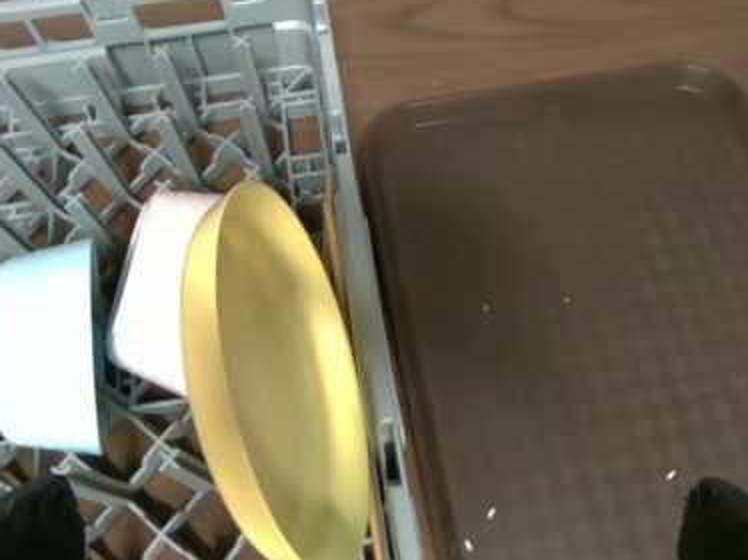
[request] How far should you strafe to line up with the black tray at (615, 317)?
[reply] right: 161mm
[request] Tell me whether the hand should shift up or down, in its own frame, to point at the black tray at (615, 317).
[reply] down
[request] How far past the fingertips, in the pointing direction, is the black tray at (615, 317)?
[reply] 308mm
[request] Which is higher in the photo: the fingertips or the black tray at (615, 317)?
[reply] the black tray at (615, 317)
